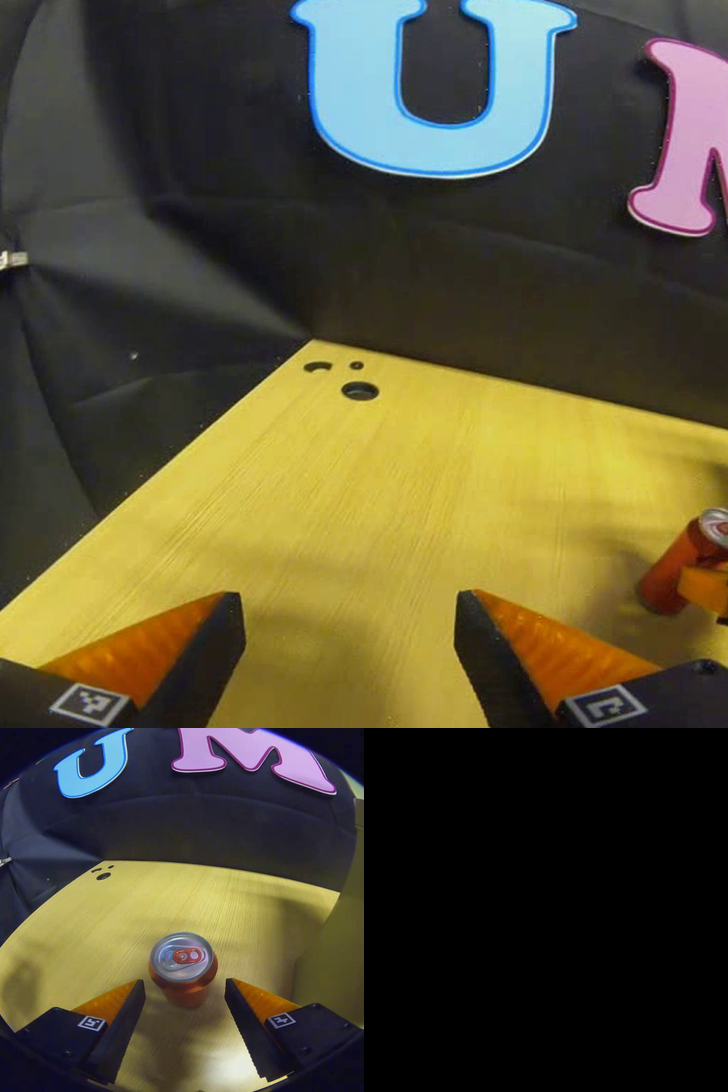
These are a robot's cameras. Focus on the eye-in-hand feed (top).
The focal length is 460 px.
Behind the pop can @ <682, 553>, at a greater camera distance, sits the spot at pixel <199, 96>, by 24.3 cm.
Behind the spot at pixel <269, 559>, at a greater camera distance, sits the spot at pixel <50, 144>, by 11.5 cm.
Behind the spot at pixel <343, 516>, at a greater camera distance, sits the spot at pixel <495, 439>, by 13.8 cm.
In this image, the depth of the spot at pixel <560, 234> is roughly 50.6 cm.
The spot at pixel <389, 427> sits 55.8 cm from the camera.
